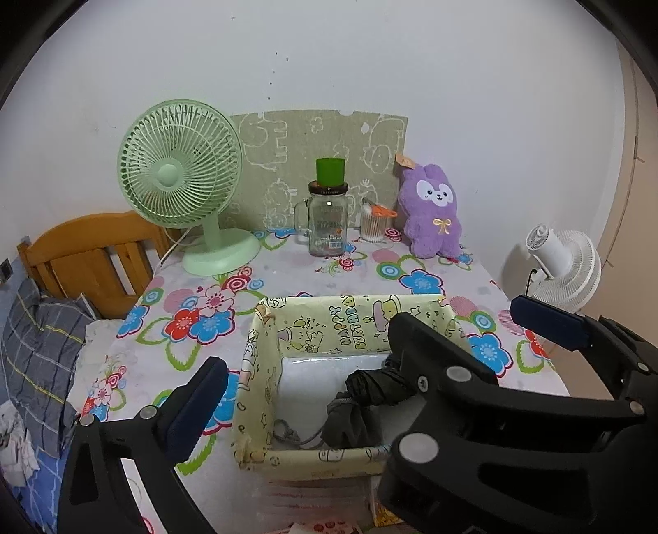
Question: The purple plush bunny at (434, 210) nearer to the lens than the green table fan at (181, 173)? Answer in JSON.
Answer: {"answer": false}

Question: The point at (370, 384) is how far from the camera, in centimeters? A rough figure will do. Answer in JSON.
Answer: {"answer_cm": 21}

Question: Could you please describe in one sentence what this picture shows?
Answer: A robot gripper's view of a table with a floral cover, holding a fabric-lined bin with dark items inside, a fan, a glass jar and a plush toy, with a wooden headboard off to the left.

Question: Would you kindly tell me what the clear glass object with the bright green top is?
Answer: It is a glass jar or mug with a handle.

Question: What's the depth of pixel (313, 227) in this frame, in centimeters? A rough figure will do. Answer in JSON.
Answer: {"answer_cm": 46}

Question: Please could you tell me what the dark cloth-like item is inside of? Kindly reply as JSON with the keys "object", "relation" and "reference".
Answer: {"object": "dark cloth-like item", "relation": "in", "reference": "yellow patterned bin"}

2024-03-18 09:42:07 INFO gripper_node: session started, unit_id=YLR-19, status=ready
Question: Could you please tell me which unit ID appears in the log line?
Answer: The unit ID is YLR-19.

